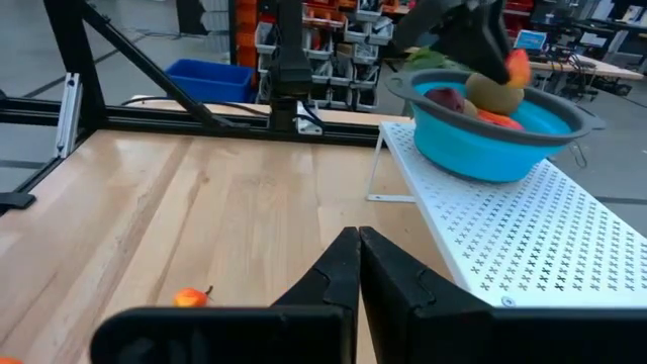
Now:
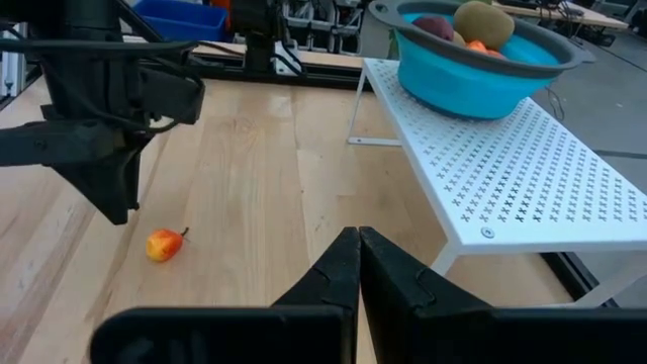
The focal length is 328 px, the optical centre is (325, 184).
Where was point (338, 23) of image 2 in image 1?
[355, 79]
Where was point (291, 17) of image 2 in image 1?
[311, 75]
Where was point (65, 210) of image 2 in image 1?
[99, 266]
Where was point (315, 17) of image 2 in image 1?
[334, 74]
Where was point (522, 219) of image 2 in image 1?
[543, 288]
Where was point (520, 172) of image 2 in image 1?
[539, 237]
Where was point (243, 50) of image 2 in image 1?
[267, 110]
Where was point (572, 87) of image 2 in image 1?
[593, 135]
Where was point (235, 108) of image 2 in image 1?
[259, 166]
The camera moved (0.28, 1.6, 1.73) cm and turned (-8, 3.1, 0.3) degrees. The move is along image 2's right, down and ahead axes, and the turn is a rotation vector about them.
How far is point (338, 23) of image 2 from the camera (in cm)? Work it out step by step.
Match in image 1: (355, 79)
Lens distortion: small
Corrected for the turn = (355, 79) rotated by (8, -3.1, -0.3) degrees = (338, 26)
Parallax in y = 26 - 23 = 3 px, too small to triangulate
Estimated depth: about 217.6 cm
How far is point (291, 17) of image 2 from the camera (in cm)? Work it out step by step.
Match in image 1: (311, 75)
Lens distortion: small
Corrected for the turn = (311, 75) rotated by (8, -3.1, -0.3) degrees = (291, 21)
Parallax in y = 21 - 17 = 4 px, too small to triangulate
Estimated depth: about 209.2 cm
